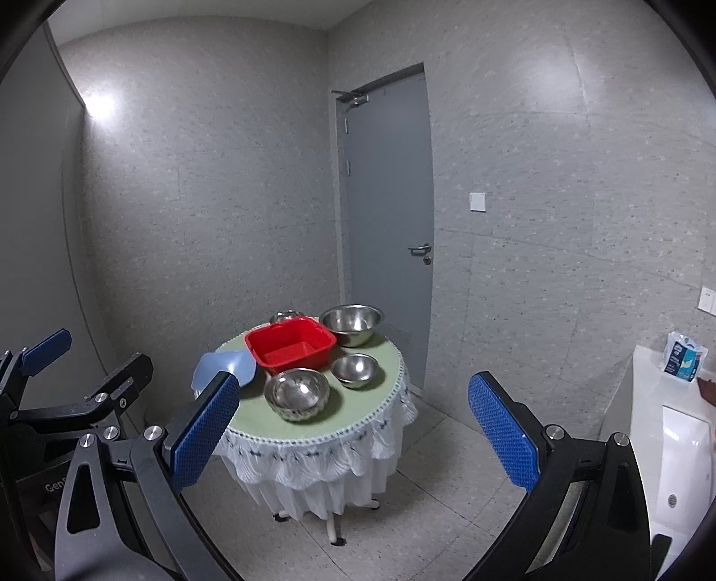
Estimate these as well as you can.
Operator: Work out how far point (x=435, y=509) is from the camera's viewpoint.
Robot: Approximately 927 millimeters
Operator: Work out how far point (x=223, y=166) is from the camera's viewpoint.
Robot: Approximately 1352 millimeters
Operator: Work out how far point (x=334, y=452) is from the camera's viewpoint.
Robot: Approximately 476 millimeters
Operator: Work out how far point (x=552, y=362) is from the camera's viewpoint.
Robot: Approximately 915 millimeters
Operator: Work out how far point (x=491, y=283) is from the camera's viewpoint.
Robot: Approximately 1112 millimeters
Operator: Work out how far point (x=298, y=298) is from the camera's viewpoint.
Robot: Approximately 1899 millimeters
